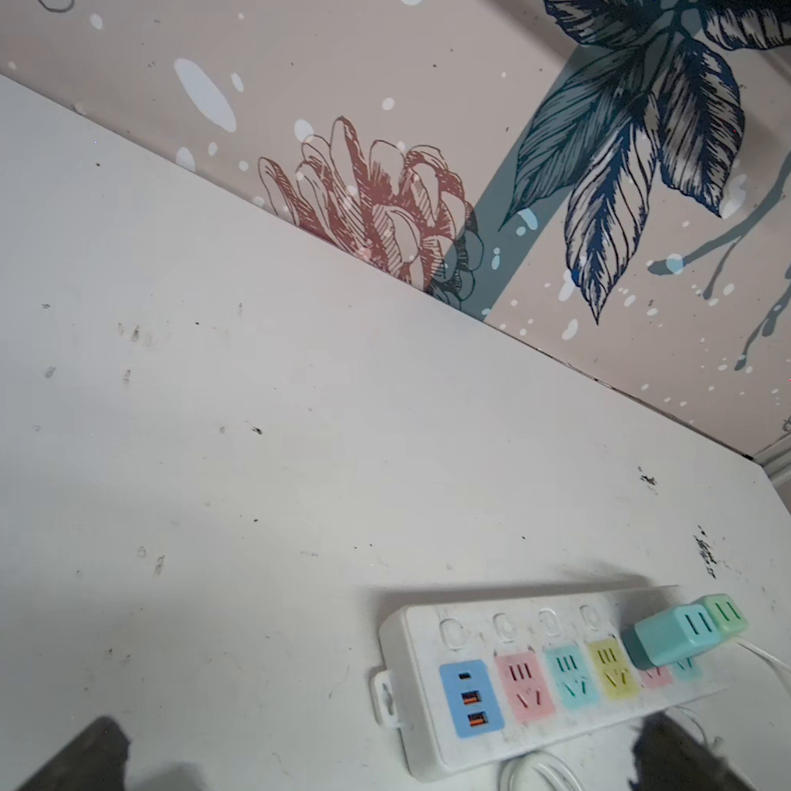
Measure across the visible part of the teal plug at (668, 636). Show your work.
Physical size ~ 5.8 cm
Endpoints: (628, 652), (712, 620)
Size in the image = sqrt((712 - 628)**2 + (652 - 620)**2) = 90 px
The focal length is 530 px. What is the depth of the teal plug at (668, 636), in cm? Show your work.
Distance = focal length * physical size / size in the image = 530 * 5.8 / 90 = 34.2 cm
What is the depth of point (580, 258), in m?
0.613
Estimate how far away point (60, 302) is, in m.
0.328
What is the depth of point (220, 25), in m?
0.445
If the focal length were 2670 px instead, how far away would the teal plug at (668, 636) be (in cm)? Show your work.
Distance = focal length * physical size / size in the image = 2670 * 5.8 / 90 = 172.1 cm
